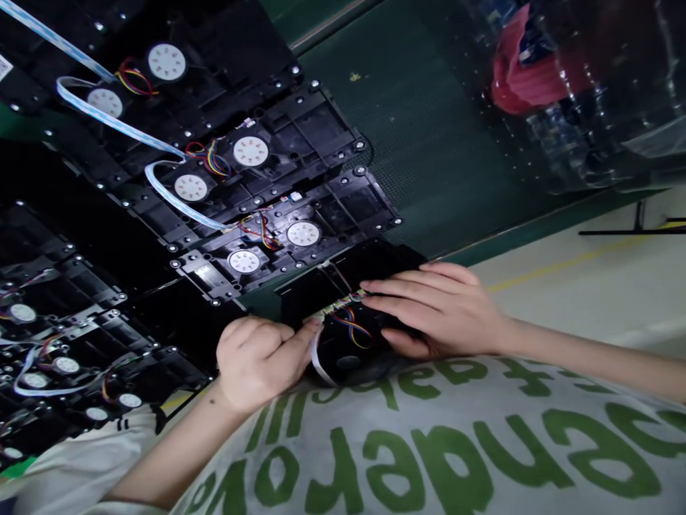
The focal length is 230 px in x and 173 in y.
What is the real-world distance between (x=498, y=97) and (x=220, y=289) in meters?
0.413

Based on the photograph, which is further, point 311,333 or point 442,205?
point 442,205

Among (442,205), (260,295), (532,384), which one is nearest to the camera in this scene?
(532,384)

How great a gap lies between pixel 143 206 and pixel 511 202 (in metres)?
0.443

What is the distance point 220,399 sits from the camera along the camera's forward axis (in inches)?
6.83

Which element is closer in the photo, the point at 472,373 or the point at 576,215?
the point at 472,373

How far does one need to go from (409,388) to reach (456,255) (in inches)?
11.10

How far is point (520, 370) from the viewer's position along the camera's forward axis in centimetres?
14.3

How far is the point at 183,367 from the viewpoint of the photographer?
23.5 cm

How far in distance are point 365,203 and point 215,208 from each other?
0.404 ft

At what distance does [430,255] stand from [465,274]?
17.6 centimetres

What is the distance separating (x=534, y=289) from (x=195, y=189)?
1524 mm

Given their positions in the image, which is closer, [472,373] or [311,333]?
[472,373]

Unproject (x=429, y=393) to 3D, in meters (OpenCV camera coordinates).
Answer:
(0.046, 0.098, 0.131)

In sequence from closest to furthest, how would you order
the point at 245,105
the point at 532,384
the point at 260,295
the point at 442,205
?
the point at 532,384
the point at 245,105
the point at 442,205
the point at 260,295

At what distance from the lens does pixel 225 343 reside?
0.172 meters

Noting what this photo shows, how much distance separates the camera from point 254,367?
155 mm

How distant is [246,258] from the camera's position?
170 millimetres

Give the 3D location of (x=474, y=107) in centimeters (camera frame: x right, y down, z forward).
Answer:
(16.1, -24.8, 30.8)

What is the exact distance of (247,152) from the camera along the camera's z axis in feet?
0.479

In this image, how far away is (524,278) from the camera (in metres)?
1.228

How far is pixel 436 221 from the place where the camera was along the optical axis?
1.160ft

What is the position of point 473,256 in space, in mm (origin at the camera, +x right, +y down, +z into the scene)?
(192, -2, 369)
